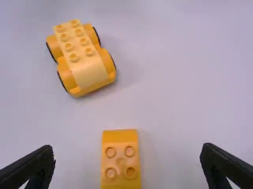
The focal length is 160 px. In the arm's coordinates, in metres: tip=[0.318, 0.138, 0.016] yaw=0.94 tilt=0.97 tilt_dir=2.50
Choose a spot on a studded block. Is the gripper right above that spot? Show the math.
Studded block: pixel (120, 159)
Spot straight below the gripper: (127, 160)
Gap right in the picture ≈ -0.006 m
Gap up in the picture ≈ 0.001 m
Picture right, in the arm's axes = (cos(yaw), sin(yaw)) = (cos(0.94), sin(0.94)) = (0.590, 0.808)
Picture up, in the arm's axes = (-sin(yaw), cos(yaw)) = (-0.808, 0.590)
Move = gap right × picture right + gap up × picture up = -0.006 × (0.590, 0.808) + 0.001 × (-0.808, 0.590) = (-0.004, -0.004) m
New position = tip + move = (0.318, 0.138) + (-0.004, -0.004) = (0.314, 0.134) m
Distance to move = √((-0.004)² + (-0.004)²) = 0.006 m
Lined up (within 0.02 m)? 0.006 < 0.02, so yes
